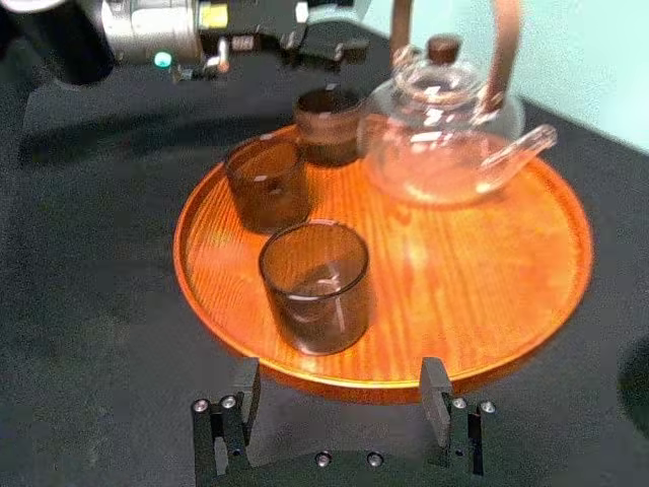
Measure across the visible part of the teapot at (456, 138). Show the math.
Actual span: about 13.0 cm
Edge pixels: (456, 36), (456, 203)
Span in pixels = 203 - 36 = 167 px
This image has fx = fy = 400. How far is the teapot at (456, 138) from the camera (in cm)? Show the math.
Depth = focal length * actual span / span in pixels = 400 * 13.0 / 167 = 31.1 cm
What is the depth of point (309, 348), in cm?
24.8
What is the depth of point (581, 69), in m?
0.436
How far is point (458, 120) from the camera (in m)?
0.305
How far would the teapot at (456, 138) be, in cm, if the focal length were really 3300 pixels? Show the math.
Depth = focal length * actual span / span in pixels = 3300 * 13.0 / 167 = 256.9 cm
